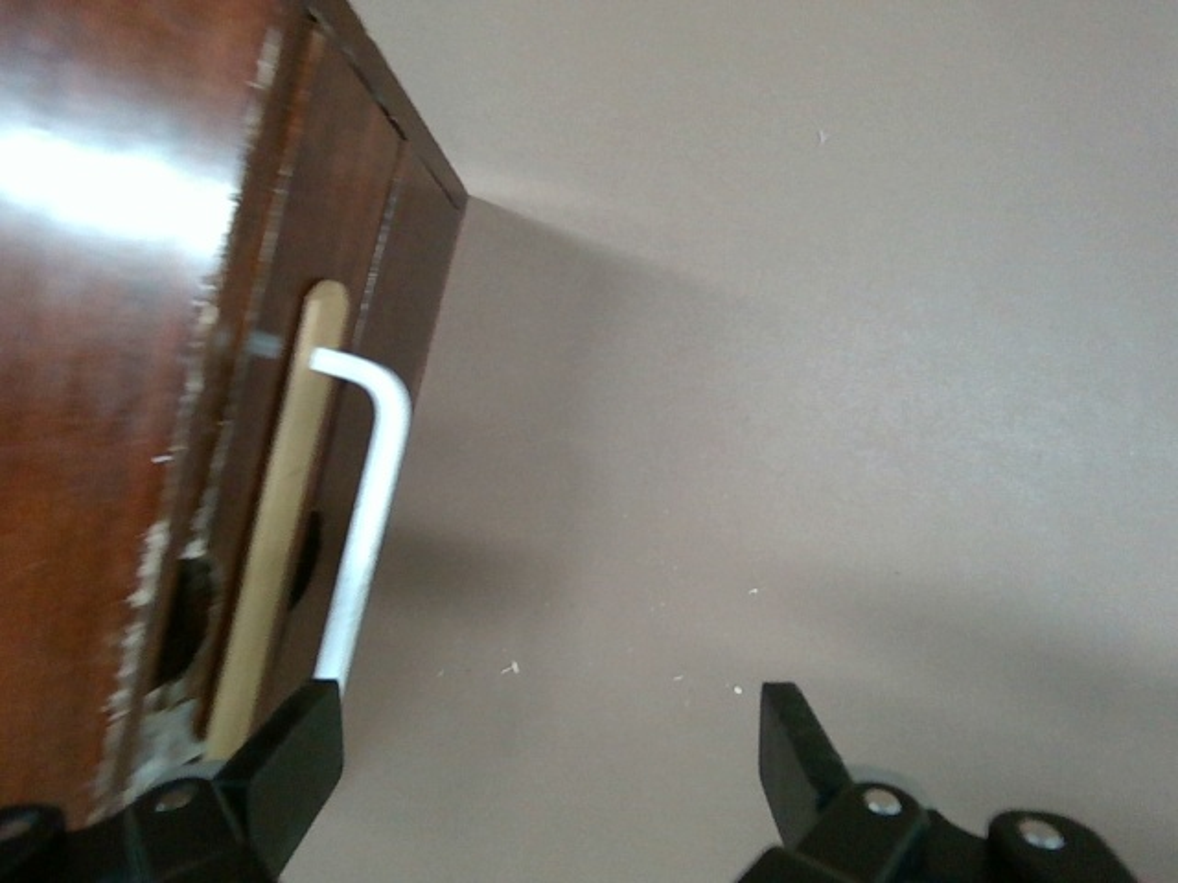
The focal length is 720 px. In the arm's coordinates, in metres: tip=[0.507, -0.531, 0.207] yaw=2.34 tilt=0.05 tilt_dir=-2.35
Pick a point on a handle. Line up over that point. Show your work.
Handle: pixel (374, 378)
Where the gripper would land: (576, 549)
Error right in the picture ≈ -0.054 m
Error up in the picture ≈ 0.082 m
Picture right, in the arm's axes = (cos(yaw), sin(yaw)) = (cos(2.34), sin(2.34)) = (-0.696, 0.718)
Picture up, in the arm's axes = (-sin(yaw), cos(yaw)) = (-0.718, -0.696)
Move = error right × picture right + error up × picture up = -0.054 × (-0.696, 0.718) + 0.082 × (-0.718, -0.696) = (-0.021, -0.096) m
New position = tip + move = (0.507, -0.531) + (-0.021, -0.096) = (0.486, -0.627) m
Distance to move = √((-0.021)² + (-0.096)²) = 0.098 m
Lined up already (within 0.02 m)? 0.098 ≥ 0.02, so no
